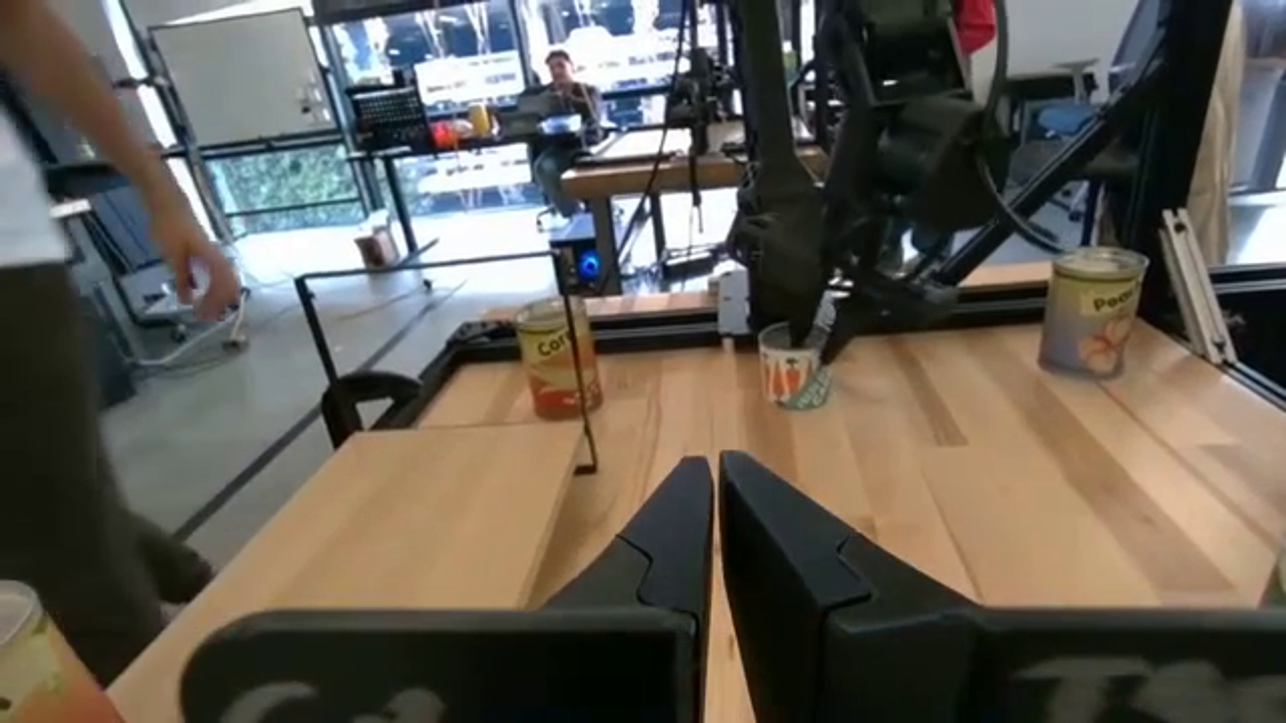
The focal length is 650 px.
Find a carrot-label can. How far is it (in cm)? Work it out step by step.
Position in the image: (551, 362)
Endpoints: (525, 365), (594, 351)
Size in pixels = sqrt((594 - 525)^2 + (365 - 351)^2) = 70 px
Real size: about 6.3 cm
Depth = focal length * real size / size in pixels = 650 * 6.3 / 70 = 58.5 cm
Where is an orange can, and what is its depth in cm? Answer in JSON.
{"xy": [51, 693], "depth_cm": 22.9}
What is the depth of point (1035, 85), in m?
3.660
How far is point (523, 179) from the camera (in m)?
3.738
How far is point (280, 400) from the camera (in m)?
2.644
